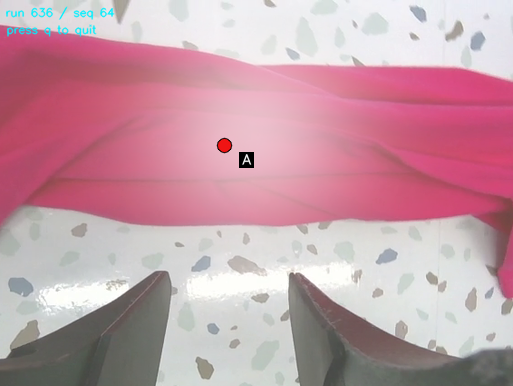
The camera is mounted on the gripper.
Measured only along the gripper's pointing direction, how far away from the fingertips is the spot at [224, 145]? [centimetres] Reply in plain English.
Still 11.1cm.
